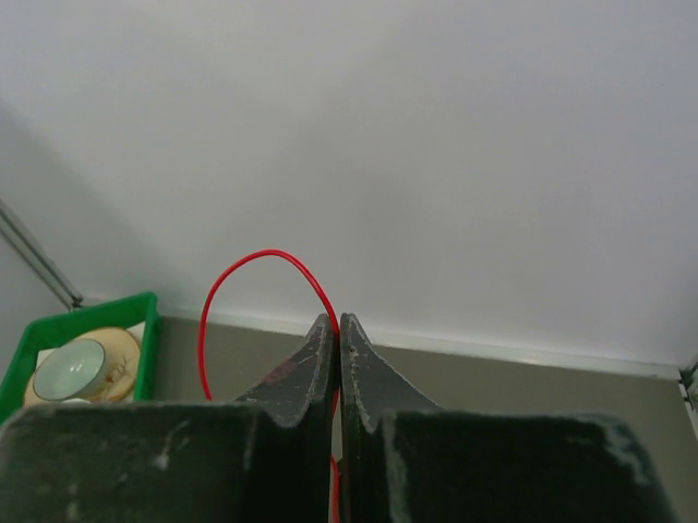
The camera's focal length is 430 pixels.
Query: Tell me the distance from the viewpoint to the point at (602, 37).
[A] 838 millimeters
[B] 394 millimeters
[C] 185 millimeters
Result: [B] 394 millimeters
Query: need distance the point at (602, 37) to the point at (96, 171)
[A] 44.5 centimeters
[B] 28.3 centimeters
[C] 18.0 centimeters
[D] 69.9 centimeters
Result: [D] 69.9 centimeters
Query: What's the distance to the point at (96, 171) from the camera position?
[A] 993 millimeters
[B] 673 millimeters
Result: [B] 673 millimeters
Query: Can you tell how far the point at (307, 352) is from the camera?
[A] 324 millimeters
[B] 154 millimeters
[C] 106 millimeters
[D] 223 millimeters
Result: [C] 106 millimeters
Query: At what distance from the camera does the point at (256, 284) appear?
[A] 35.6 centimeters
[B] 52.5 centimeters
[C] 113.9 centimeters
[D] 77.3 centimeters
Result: [D] 77.3 centimeters
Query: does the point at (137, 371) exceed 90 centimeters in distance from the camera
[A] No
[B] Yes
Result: [A] No
